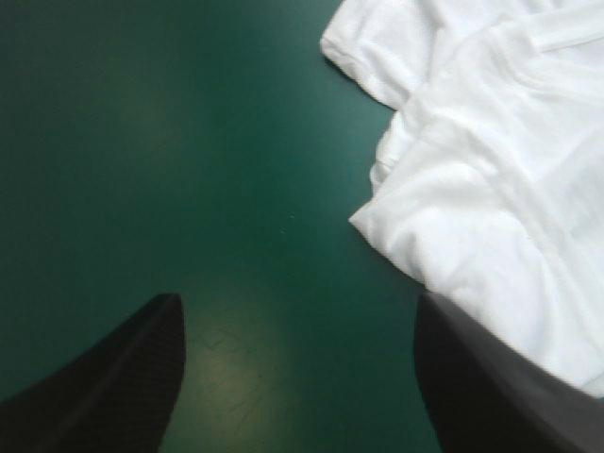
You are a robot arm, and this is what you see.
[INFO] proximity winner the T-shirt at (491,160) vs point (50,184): the T-shirt at (491,160)
